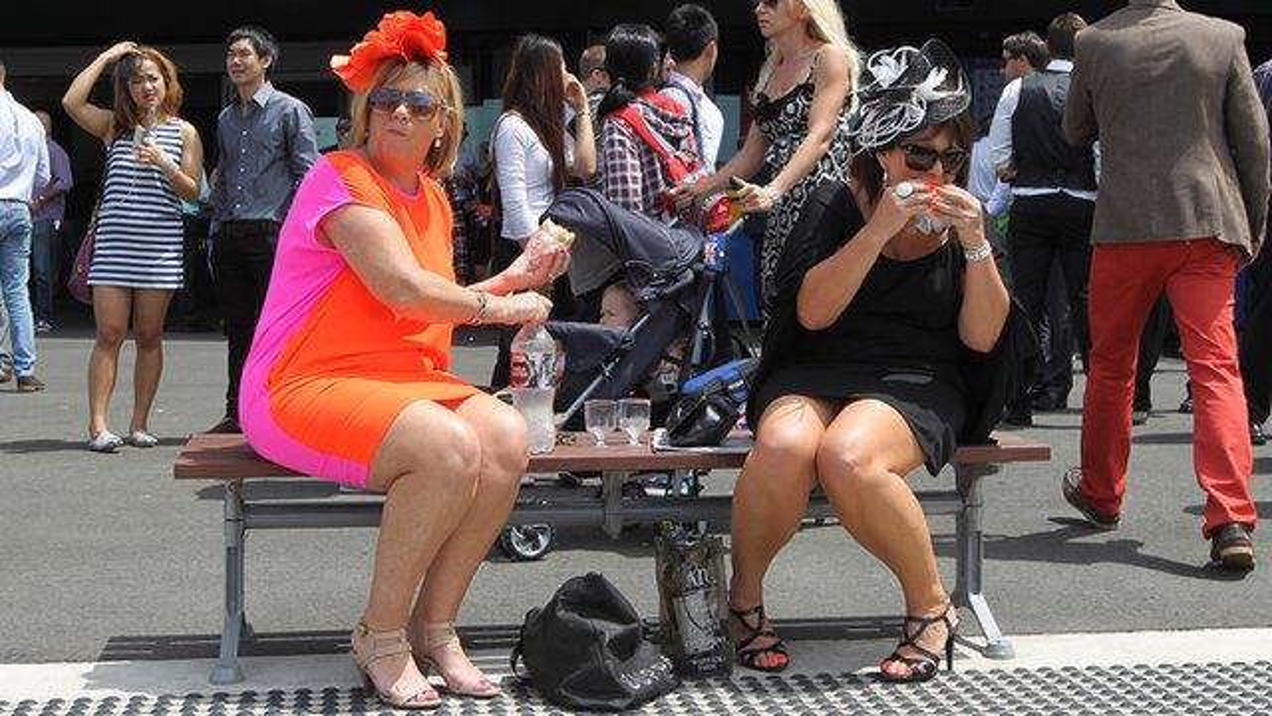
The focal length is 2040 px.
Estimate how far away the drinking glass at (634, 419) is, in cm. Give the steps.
Edges: (634, 398), (634, 445)
Real span ≈ 12.3 cm
Span in the image = 445 - 398 = 47 px
Distance from the camera = focal length × real span / span in the image = 2040 × 12.3 / 47 = 533.9 cm
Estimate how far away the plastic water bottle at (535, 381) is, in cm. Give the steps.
Edges: (536, 325), (536, 454)
Real span ≈ 33.7 cm
Span in the image = 454 - 325 = 129 px
Distance from the camera = focal length × real span / span in the image = 2040 × 33.7 / 129 = 532.9 cm
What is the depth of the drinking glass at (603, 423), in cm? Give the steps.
Edges: (600, 399), (600, 446)
Real span ≈ 12.1 cm
Span in the image = 446 - 399 = 47 px
Distance from the camera = focal length × real span / span in the image = 2040 × 12.1 / 47 = 525.2 cm
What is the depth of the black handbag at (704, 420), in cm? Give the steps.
Edges: (670, 417), (740, 416)
Real span ≈ 17.5 cm
Span in the image = √((740 - 670)² + (417 - 416)²) = 70 px
Distance from the camera = focal length × real span / span in the image = 2040 × 17.5 / 70 = 510.0 cm
